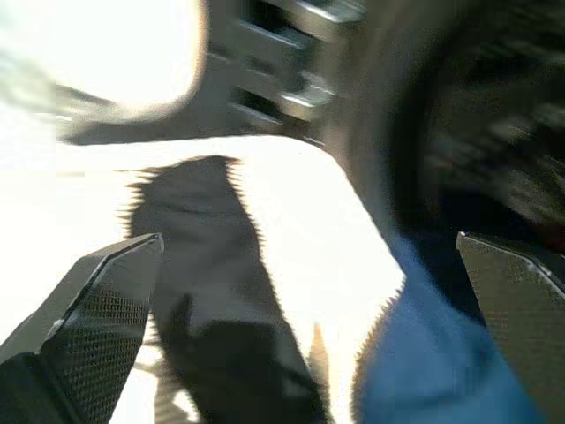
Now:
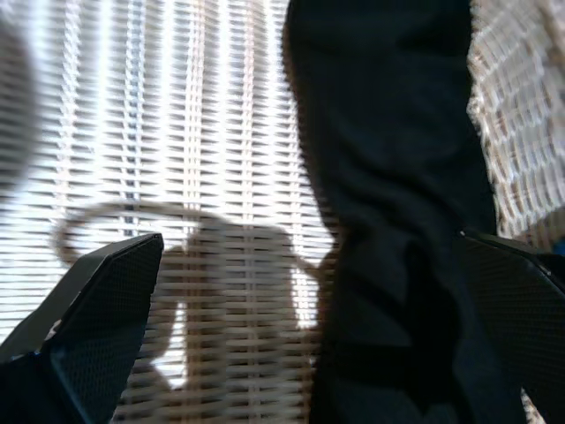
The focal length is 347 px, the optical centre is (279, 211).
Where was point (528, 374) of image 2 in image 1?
on the gripper
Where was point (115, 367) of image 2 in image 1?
on the gripper
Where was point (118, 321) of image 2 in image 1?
on the gripper
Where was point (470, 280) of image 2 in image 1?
on the gripper
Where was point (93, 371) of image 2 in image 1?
on the gripper
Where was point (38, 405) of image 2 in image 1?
on the gripper
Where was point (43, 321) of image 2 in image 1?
on the gripper
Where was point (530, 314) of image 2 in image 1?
on the gripper
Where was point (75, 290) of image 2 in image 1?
on the gripper
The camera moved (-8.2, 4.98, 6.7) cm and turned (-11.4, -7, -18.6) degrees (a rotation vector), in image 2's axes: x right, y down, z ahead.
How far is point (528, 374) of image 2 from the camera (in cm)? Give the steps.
Match in image 1: it moves with the camera, so can't triangulate
Depth ≈ 7.8 cm
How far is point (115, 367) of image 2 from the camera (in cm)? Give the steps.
Match in image 1: it moves with the camera, so can't triangulate
Depth ≈ 7.7 cm
